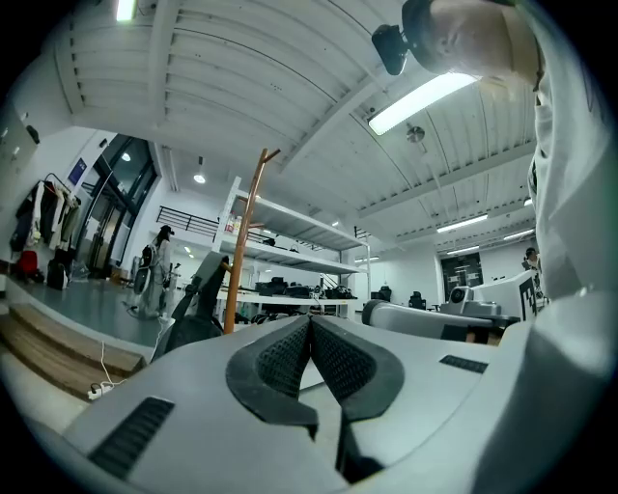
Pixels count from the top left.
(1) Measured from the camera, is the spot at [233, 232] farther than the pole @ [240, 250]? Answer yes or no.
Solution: Yes
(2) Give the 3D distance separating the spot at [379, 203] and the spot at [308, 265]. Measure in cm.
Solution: 205.8
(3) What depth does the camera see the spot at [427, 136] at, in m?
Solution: 1.263
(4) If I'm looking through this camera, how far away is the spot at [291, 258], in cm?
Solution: 141.2
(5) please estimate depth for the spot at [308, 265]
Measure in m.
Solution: 1.813
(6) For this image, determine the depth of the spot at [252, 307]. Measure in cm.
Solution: 366.6
